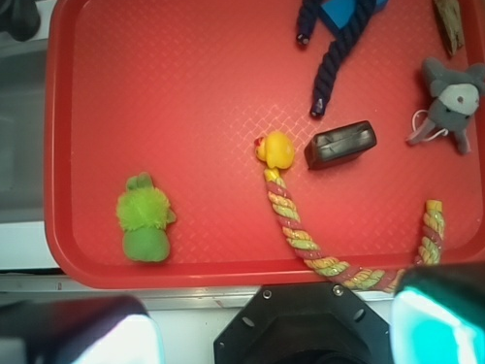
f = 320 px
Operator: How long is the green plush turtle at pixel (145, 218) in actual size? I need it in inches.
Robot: 3.0 in
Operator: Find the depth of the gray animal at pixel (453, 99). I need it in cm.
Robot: 26.0 cm
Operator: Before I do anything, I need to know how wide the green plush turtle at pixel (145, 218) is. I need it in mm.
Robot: 45 mm
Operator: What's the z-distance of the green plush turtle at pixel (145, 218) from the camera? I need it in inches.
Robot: 10.0 in
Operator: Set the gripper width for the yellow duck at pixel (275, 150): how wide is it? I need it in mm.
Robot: 34 mm
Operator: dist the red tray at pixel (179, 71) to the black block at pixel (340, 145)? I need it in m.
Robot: 0.165 m
